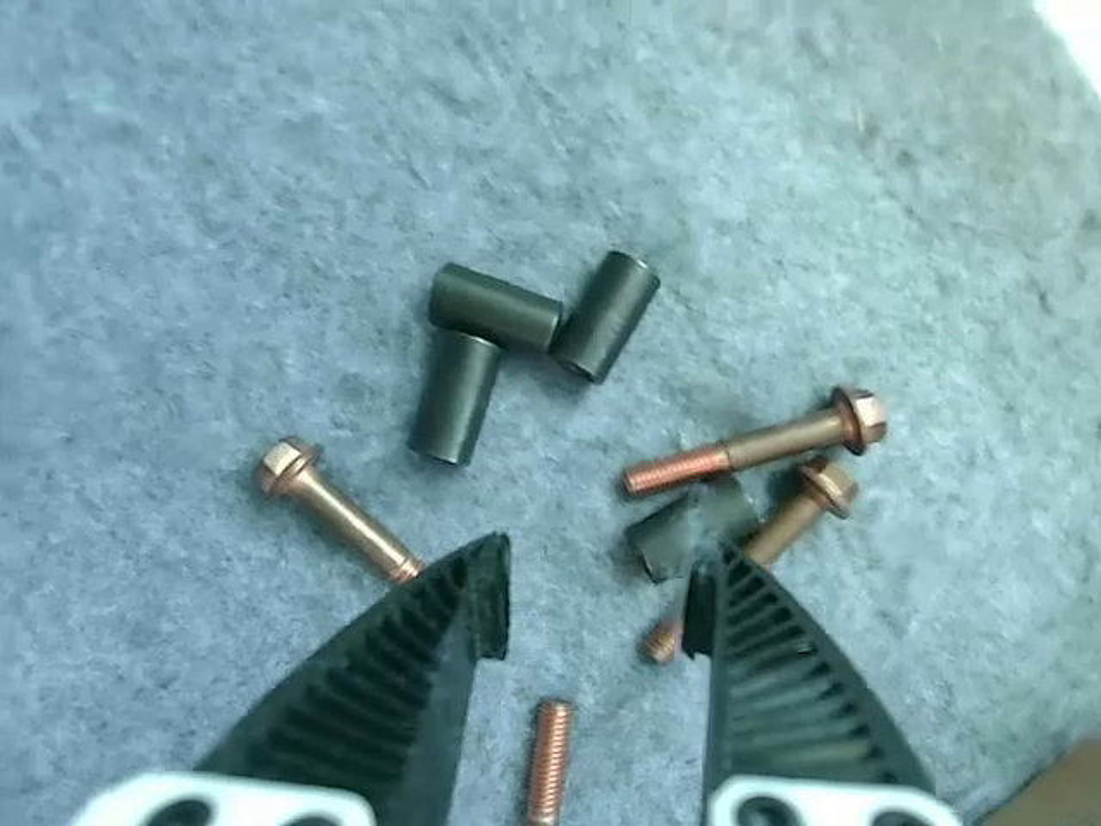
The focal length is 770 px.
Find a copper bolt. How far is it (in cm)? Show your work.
Pixel: (288, 472)
Edge pixels: (266, 452), (403, 545)
Apparent size = sqrt((403 - 266)^2 + (545 - 452)^2) = 166 px
Actual size ≈ 4.3 cm
Depth = focal length * actual size / apparent size = 770 * 4.3 / 166 = 19.9 cm
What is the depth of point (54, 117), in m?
0.215
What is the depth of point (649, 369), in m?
0.225
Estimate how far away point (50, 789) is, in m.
0.203
